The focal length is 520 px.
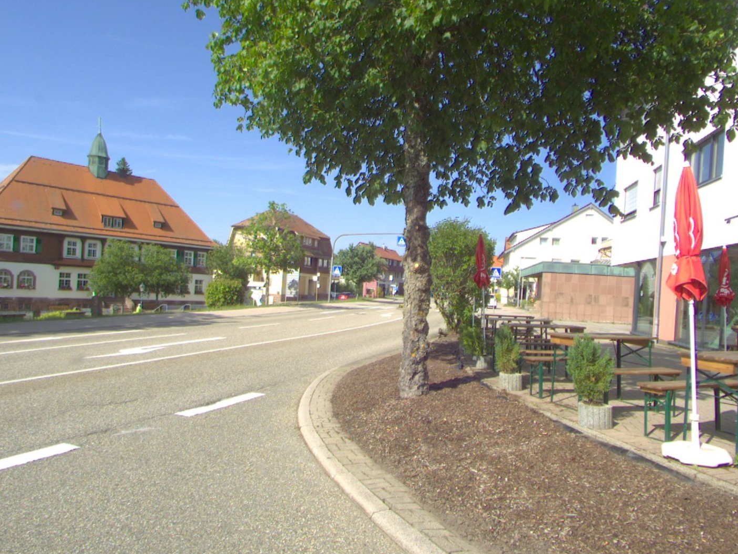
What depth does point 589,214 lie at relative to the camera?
65887 mm

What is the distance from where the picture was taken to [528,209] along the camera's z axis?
296 inches

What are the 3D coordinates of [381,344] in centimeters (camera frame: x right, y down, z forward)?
(33, 187, 1493)

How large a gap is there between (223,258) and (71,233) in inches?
673

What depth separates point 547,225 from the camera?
223 feet

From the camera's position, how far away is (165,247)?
65.0m

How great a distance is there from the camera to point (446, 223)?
16.5m

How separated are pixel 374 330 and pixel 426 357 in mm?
13475

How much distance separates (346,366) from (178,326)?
9952 mm

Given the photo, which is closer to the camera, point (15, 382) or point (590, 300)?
point (15, 382)

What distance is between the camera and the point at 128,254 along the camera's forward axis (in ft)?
171

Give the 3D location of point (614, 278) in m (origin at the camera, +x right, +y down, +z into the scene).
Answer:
(14.75, 0.08, 32.19)

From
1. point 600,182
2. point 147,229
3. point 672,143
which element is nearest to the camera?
point 672,143

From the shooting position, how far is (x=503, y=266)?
7552 centimetres

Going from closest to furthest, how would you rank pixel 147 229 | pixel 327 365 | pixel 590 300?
1. pixel 327 365
2. pixel 590 300
3. pixel 147 229

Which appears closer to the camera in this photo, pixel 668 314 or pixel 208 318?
pixel 668 314

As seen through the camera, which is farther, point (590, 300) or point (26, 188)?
point (26, 188)

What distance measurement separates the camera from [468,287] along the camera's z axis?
17956 mm

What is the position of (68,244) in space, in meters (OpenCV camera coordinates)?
(-34.06, -3.48, 56.61)

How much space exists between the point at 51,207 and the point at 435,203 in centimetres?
6116

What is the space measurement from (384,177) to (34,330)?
1210 centimetres

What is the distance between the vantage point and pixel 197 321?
20336 mm

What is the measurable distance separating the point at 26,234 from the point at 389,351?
181 feet
